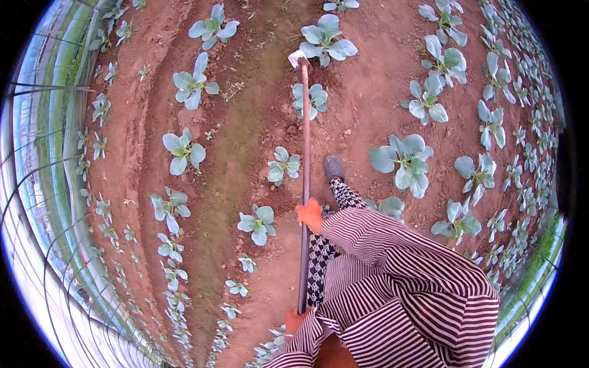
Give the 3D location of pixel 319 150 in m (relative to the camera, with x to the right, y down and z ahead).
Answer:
(0.207, -0.144, 1.088)

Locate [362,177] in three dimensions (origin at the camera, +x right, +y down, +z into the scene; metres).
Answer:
(0.482, 0.016, 1.082)

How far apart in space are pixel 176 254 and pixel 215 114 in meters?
1.187

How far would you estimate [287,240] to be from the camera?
50.78 inches

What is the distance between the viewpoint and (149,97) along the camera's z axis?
1.103 m

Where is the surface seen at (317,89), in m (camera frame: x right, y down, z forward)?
(0.176, -0.450, 0.907)

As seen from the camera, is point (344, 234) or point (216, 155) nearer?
point (344, 234)

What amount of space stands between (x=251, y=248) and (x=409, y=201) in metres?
1.145

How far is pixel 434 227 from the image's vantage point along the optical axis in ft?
3.140

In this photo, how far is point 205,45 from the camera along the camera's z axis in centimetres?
91.5

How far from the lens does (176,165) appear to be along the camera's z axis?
107.4cm

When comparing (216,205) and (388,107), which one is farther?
(216,205)

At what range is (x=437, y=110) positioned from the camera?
2.440 feet

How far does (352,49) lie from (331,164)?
0.693 meters

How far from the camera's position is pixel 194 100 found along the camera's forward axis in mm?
917

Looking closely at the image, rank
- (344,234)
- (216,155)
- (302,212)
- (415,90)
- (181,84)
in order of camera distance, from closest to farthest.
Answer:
(344,234)
(302,212)
(415,90)
(181,84)
(216,155)

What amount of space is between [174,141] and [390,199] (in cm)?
132.8

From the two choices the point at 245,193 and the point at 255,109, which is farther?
the point at 245,193

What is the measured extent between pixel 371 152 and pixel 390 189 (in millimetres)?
278

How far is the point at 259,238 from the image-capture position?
1.108 meters

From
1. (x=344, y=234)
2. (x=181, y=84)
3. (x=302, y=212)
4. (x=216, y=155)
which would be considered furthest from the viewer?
(x=216, y=155)

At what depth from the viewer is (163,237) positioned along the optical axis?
1.278 metres

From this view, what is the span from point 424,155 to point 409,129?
179 mm
